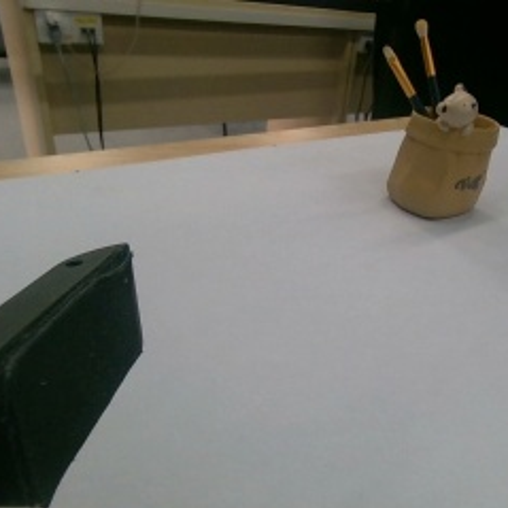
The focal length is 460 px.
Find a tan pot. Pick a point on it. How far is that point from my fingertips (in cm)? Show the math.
Where the fingertips would meet: at (359, 263), depth ≈ 11.2 cm
Tan pot: at (438, 173), depth ≈ 36.7 cm
Forward = object depth − fingertip depth = 36.7 − 11.2 = 25.5 cm
Right of the fingertips ≈ 8.6 cm
Down from the fingertips ≈ -6.7 cm
Total distance = √(forward² + right² + down²) = √(25.5² + 8.6² + (-6.7)²) = 27.7 cm
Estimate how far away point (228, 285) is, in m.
0.27
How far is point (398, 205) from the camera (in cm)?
40.4
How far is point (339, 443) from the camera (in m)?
0.19
